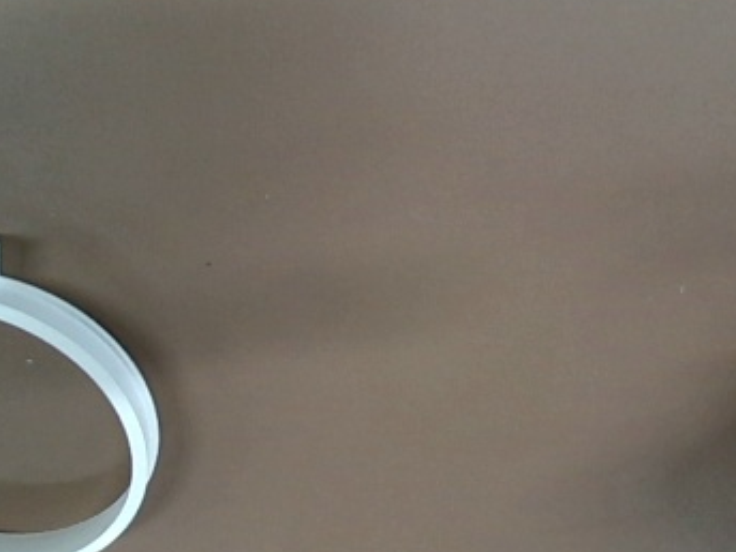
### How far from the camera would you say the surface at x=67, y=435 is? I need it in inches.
16.4

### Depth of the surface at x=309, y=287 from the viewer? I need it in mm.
383

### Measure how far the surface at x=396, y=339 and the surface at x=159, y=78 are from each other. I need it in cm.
15.2

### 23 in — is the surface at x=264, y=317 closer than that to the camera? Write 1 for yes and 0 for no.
1

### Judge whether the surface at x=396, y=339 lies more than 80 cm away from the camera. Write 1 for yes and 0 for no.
0

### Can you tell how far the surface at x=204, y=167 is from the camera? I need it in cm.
36.2

